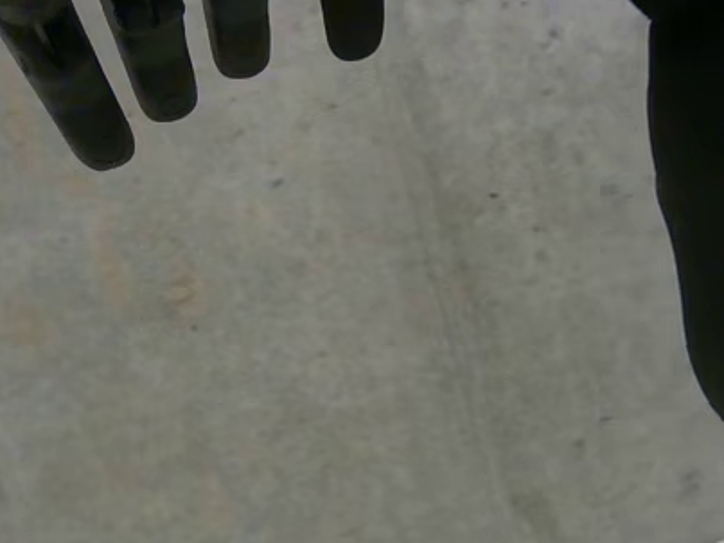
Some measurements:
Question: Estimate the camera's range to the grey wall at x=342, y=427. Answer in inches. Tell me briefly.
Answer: Depth: 26.8 inches.

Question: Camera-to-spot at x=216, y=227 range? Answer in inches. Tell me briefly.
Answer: Roughly 26.6 inches.

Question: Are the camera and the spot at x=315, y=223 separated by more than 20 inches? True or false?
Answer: true

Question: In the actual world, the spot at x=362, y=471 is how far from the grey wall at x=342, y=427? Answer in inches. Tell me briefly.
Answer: Around 1.9 inches, point to point.

